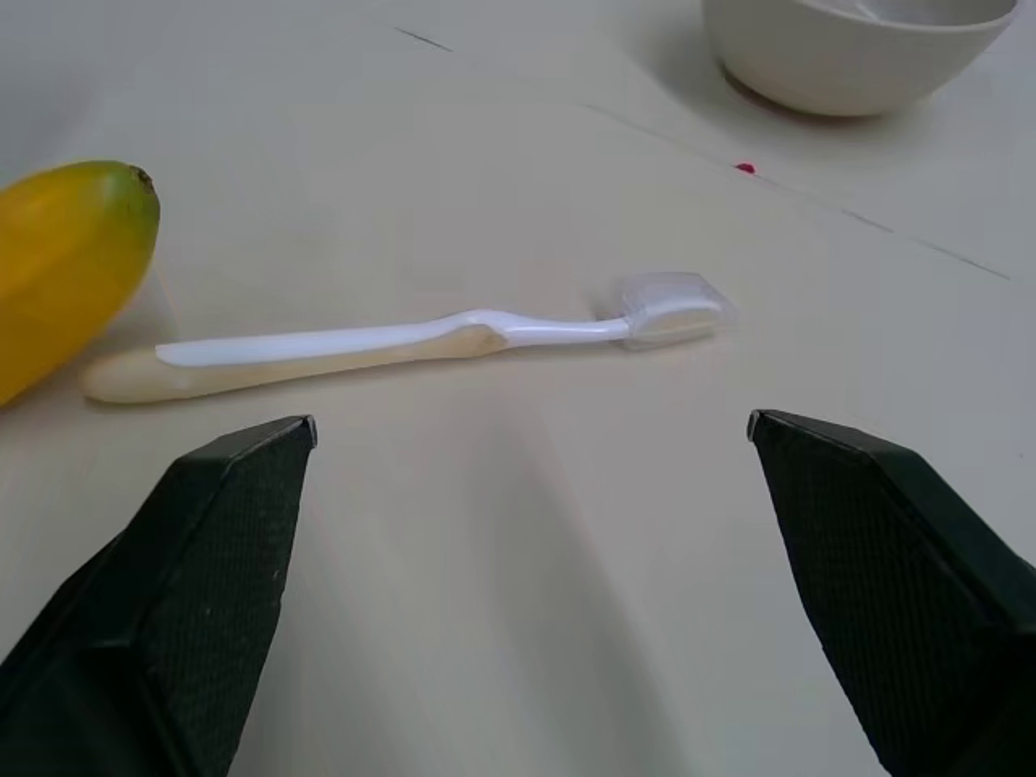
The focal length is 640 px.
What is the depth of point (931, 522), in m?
0.064
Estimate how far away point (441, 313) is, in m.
0.199
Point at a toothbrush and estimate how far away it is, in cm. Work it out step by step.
Position in the image: (405, 340)
Edge pixels: (85, 391), (726, 300)
Span in pixels = √((726 − 85)² + (391 − 300)²) = 647 px
Physical span ≈ 18.3 cm
Distance from the camera = focal length × physical span ÷ span in pixels = 640 × 18.3 ÷ 647 = 18.1 cm
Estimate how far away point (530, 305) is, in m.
0.206
